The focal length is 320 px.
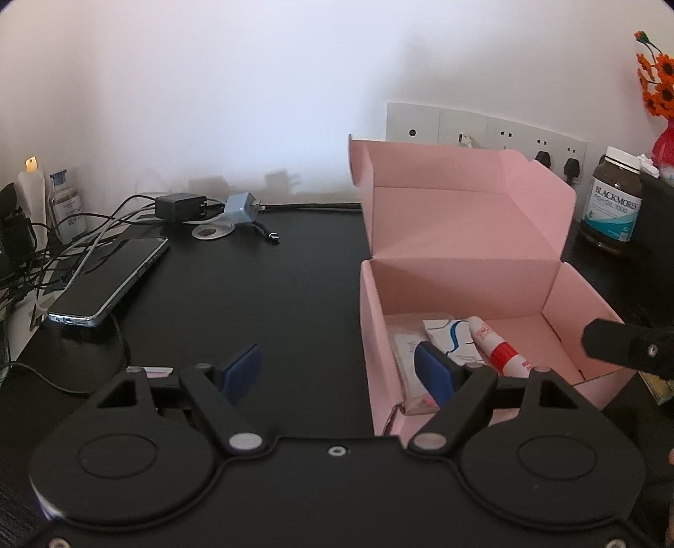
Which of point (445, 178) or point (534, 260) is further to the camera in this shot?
point (445, 178)

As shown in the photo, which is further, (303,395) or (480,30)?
(480,30)

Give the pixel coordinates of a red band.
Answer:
[497,348]

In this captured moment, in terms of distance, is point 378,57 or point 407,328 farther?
point 378,57

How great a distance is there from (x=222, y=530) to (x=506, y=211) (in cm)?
30.4

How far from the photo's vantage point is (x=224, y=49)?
34.5cm

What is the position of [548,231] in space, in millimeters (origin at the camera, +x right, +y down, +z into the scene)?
(184, -39, 229)

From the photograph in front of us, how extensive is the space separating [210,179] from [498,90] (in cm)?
48.6

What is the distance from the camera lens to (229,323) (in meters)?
0.24

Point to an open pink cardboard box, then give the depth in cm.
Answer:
[464, 236], 23.0 cm

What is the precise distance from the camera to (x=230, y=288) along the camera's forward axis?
0.28 m

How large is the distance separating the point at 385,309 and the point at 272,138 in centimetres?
32.5

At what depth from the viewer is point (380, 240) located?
225 millimetres

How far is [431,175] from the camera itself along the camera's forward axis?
28.4cm

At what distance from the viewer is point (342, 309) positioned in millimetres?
256

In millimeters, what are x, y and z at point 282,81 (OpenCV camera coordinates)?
(-79, -276, 383)

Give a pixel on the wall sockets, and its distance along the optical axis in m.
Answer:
[485, 131], 0.432 m

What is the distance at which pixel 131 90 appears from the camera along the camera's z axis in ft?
1.15

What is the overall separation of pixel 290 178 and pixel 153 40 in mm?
330

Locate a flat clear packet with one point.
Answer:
(407, 346)

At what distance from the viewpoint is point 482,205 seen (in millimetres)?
269

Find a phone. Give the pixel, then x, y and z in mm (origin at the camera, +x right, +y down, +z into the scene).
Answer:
[110, 278], at (-224, 3, 252)

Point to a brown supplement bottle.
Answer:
(613, 202)
